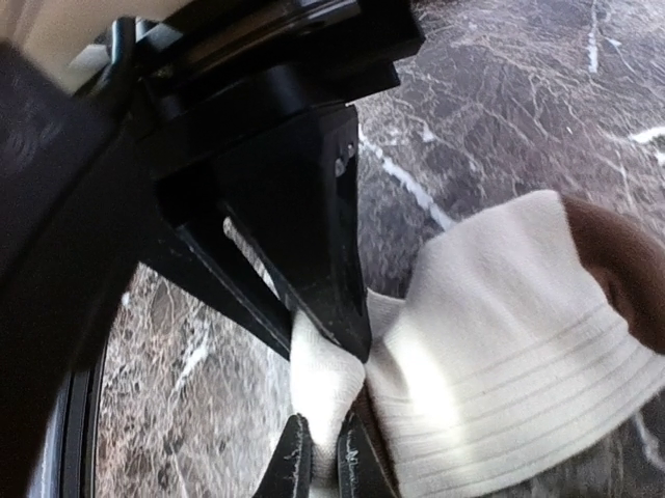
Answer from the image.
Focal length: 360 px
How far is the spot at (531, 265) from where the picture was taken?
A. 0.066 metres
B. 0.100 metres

B.

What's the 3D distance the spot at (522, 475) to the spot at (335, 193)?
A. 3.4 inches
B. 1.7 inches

A.

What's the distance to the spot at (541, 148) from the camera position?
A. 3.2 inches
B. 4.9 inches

B.

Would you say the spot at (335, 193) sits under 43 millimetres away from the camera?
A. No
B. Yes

A.

